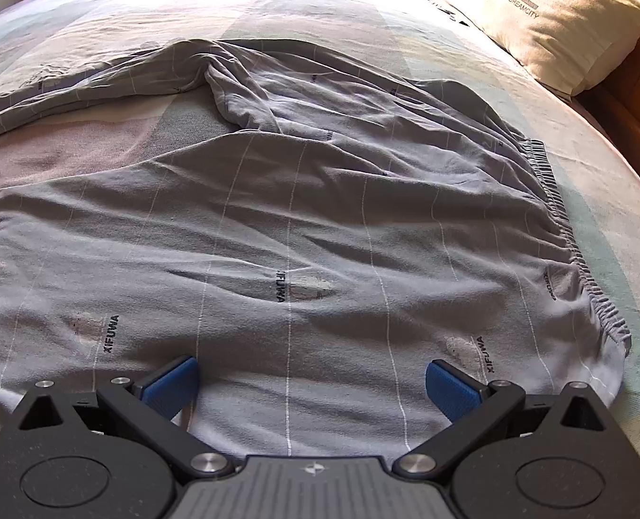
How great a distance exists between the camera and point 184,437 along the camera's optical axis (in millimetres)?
61

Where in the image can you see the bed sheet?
(620,220)

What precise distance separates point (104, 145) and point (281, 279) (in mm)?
184

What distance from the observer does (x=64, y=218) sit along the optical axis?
6.90 inches

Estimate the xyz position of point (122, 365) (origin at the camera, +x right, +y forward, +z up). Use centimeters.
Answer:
(-8.8, 13.4, -4.6)

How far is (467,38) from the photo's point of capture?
0.642 m

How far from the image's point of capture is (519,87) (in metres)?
0.481

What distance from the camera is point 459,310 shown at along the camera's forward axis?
0.591 ft

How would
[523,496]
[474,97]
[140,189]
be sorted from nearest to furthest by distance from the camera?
[523,496], [140,189], [474,97]

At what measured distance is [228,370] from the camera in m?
0.144

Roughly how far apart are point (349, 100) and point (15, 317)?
29.5cm

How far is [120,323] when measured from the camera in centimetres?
14.5

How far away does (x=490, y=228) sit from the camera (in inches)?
8.50

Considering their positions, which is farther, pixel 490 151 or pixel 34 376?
pixel 490 151

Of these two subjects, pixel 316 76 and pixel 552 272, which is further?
pixel 316 76

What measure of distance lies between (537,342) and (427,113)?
0.757 feet

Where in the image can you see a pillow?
[554, 16]

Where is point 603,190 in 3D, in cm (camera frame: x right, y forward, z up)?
(35.1, 32.8, 9.2)

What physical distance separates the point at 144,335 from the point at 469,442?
0.456 feet
